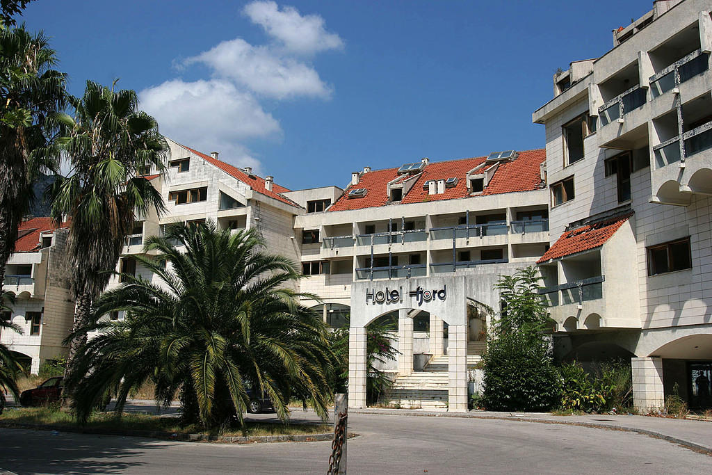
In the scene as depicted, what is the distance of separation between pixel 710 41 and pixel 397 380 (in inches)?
850

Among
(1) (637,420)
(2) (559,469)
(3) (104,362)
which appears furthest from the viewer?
(1) (637,420)

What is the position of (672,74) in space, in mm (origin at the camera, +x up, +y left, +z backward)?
(5586, -10850, -23250)

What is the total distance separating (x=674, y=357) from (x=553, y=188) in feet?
33.6

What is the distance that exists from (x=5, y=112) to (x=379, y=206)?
3589 centimetres

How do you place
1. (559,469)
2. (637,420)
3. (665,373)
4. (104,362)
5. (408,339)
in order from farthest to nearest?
1. (408,339)
2. (665,373)
3. (637,420)
4. (104,362)
5. (559,469)

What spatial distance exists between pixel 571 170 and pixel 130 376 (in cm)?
2128

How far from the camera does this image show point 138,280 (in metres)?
19.8

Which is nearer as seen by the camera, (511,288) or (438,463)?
(438,463)

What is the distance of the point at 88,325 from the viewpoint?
63.9ft

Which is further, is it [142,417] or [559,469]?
[142,417]

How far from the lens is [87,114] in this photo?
86.3 ft

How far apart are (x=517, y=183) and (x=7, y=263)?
39363 millimetres

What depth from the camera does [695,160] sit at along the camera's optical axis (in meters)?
21.5

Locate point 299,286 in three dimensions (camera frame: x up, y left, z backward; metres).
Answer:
(-3.67, 4.22, -50.38)

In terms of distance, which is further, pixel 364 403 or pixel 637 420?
pixel 364 403

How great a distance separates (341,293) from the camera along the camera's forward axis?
160 ft

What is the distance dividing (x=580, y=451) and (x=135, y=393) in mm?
11734

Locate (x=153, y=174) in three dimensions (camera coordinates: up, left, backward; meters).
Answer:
(4.98, 16.13, -53.88)

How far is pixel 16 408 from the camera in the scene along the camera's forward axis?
1070 inches

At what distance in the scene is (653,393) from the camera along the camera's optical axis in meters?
25.0

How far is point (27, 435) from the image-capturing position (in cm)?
1841

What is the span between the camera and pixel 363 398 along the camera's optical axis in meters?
31.0
